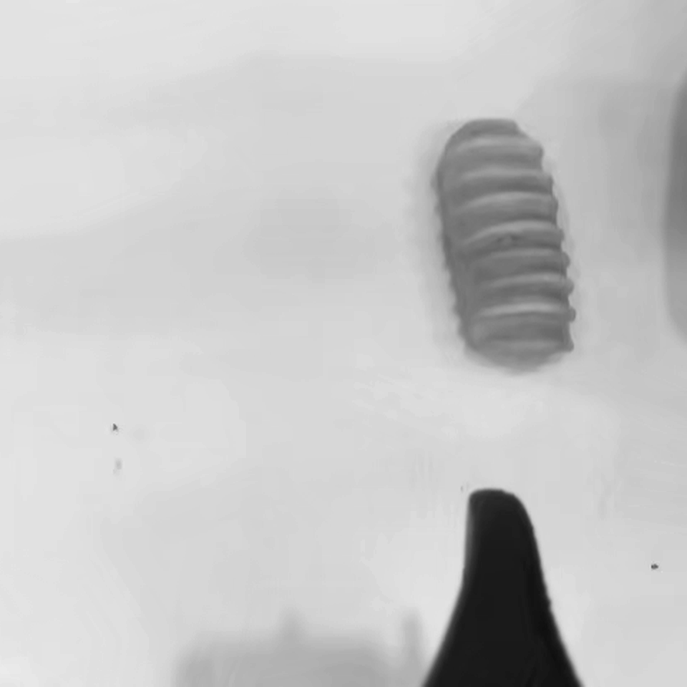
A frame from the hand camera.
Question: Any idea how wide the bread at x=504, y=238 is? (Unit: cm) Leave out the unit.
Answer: 6.8

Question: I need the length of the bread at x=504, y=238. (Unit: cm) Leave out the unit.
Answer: 14.9

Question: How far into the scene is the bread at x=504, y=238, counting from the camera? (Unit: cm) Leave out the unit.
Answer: 47.7

